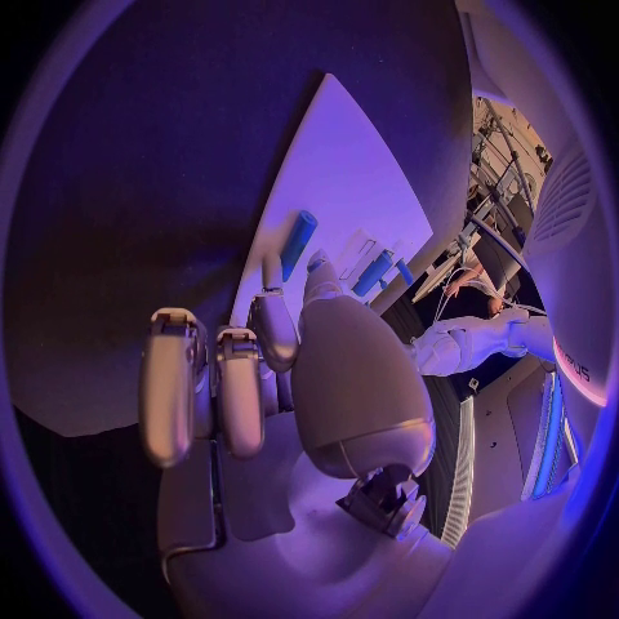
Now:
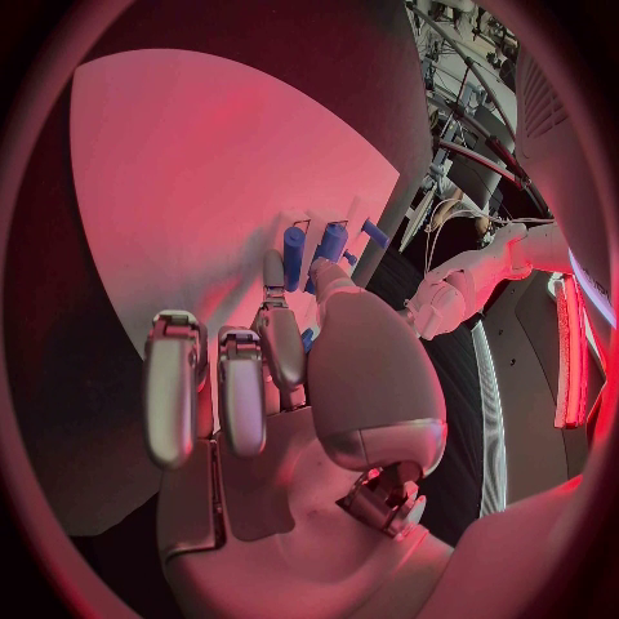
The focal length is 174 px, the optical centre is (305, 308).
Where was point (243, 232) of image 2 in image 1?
[340, 229]
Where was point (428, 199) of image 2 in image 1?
[450, 263]
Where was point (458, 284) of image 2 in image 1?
[458, 339]
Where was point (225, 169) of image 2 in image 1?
[351, 189]
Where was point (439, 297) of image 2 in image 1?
[440, 343]
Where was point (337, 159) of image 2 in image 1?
[399, 209]
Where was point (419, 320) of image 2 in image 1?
[420, 356]
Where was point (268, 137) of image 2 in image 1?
[375, 183]
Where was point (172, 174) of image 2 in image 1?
[332, 175]
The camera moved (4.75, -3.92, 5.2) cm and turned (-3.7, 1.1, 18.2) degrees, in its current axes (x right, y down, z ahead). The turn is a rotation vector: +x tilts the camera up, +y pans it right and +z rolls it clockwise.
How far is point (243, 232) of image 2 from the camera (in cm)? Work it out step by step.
Match in image 1: (340, 229)
Lens distortion: too large to triangulate
Depth ~ 10.1 cm
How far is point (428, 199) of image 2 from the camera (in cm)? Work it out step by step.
Match in image 1: (450, 263)
Lens distortion: too large to triangulate
Depth ~ 116.7 cm
